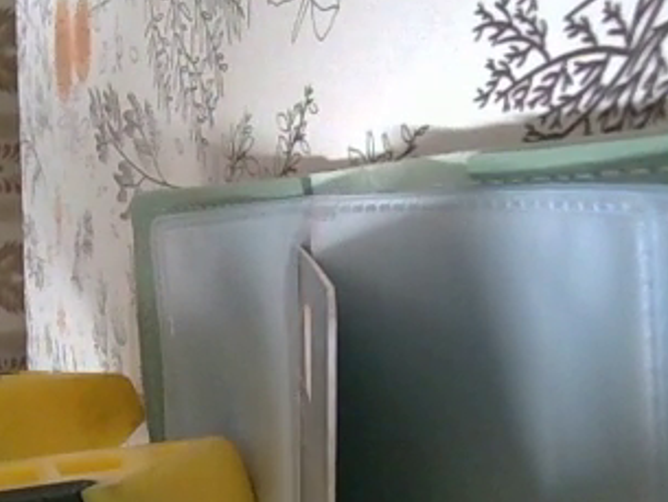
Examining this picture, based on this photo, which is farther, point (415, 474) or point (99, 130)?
point (99, 130)

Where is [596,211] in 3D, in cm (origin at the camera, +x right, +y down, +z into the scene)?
(2.2, -0.3, 7.2)

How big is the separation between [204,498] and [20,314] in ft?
1.546

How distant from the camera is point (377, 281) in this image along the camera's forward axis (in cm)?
10.4

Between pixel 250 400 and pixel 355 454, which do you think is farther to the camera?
pixel 250 400

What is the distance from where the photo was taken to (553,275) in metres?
0.077

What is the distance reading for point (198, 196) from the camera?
14.7 cm

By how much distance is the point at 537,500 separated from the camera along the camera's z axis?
8.1cm

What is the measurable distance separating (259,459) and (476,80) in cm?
7.6

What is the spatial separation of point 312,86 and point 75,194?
20.8 centimetres

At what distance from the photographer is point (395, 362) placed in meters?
0.101

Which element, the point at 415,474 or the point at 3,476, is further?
the point at 3,476

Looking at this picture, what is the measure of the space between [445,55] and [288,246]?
0.038 meters

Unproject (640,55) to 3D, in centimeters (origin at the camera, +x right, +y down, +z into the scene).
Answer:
(2.6, -1.6, 7.3)

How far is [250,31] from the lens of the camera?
0.154 m

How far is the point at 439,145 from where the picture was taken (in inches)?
3.98

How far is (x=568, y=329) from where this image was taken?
76 mm

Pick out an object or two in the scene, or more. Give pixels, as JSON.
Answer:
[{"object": "single card", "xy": [314, 448]}]
